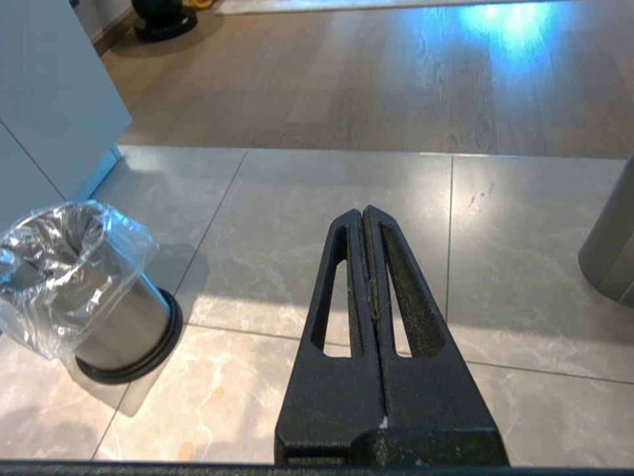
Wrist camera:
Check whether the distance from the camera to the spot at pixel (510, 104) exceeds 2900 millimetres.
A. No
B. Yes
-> A
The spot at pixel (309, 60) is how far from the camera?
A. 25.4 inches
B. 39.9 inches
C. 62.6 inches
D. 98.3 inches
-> C
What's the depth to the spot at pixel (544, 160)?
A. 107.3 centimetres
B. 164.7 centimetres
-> A
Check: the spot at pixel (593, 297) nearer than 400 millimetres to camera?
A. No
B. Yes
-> A
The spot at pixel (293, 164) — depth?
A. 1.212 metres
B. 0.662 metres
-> A
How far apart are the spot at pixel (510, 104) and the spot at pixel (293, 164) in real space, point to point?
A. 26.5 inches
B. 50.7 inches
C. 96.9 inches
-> A
